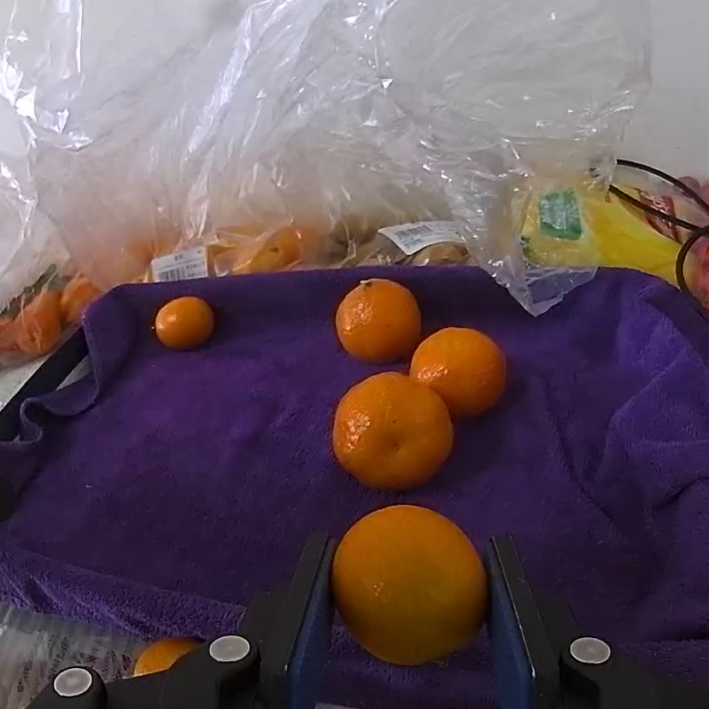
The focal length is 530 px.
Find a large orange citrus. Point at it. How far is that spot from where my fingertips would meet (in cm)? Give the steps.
Where the fingertips would meet: pixel (413, 563), depth: about 12.9 cm
Large orange citrus: pixel (408, 582), depth: about 9.8 cm
Forward = object depth - fingertip depth = 9.8 - 12.9 = -3.1 cm
Right of the fingertips: about -0.1 cm
Down from the fingertips: about -0.5 cm
Distance = sqrt(forward^2 + right^2 + down^2) = sqrt((-3.1)^2 + (-0.1)^2 + (-0.5)^2) = 3.1 cm
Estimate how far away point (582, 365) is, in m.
0.245
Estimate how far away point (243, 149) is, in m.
0.244
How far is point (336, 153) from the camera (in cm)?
24.9
